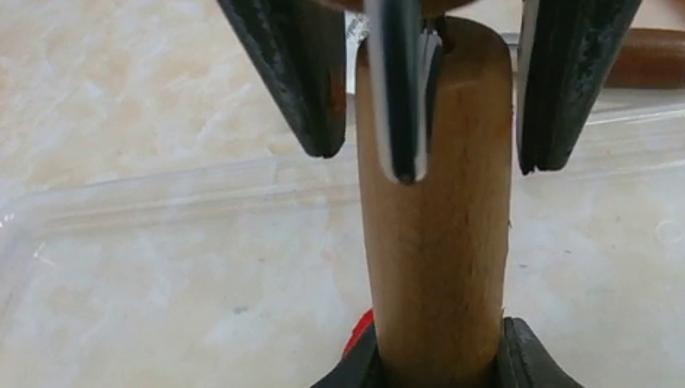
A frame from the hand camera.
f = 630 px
Could you work out the distance between the wooden rolling pin at (x=435, y=238) and point (x=35, y=97)? Give it in millimetres. A rough figure will do. 414
Can you tell how far the wooden rolling pin at (x=435, y=238) is from the camera? Give it in millimetres. A rough figure will do. 91
Tell me the distance between the camera and point (x=35, y=97). Give it in millimetres. A rough figure will do. 444
Which sits closer to the camera, point (x=625, y=114) or point (x=462, y=54), in this frame? point (x=462, y=54)
Camera distance of point (x=676, y=333)? Give it in millimetres. A rough figure will do. 206
distance camera point (x=193, y=190)
Give it in millimetres. A rough figure will do. 338
